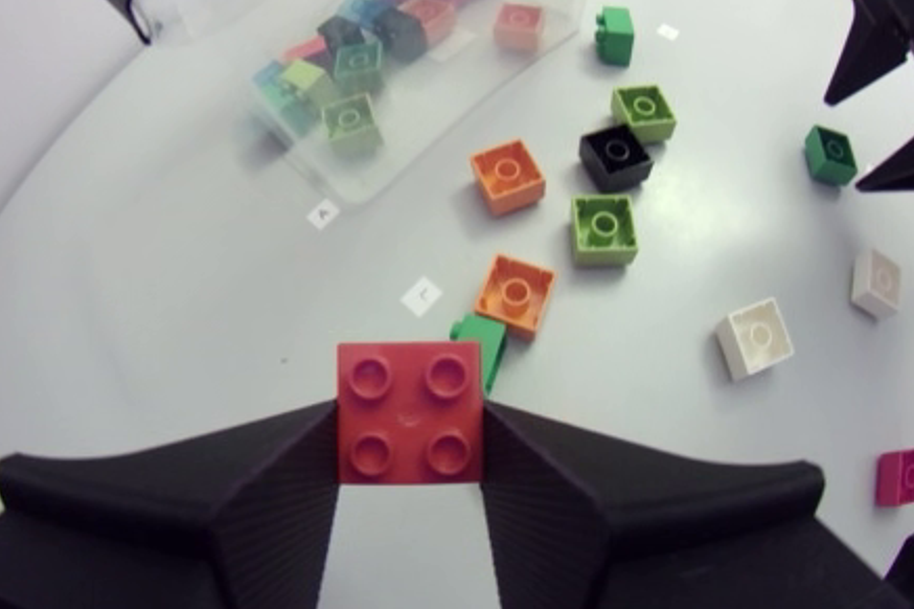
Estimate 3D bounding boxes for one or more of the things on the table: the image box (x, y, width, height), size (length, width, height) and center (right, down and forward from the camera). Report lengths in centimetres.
1. white toy brick: [715, 297, 80, 84]; [3.8, 3.2, 2.3]; [15.2, 2.1, 20.9] cm

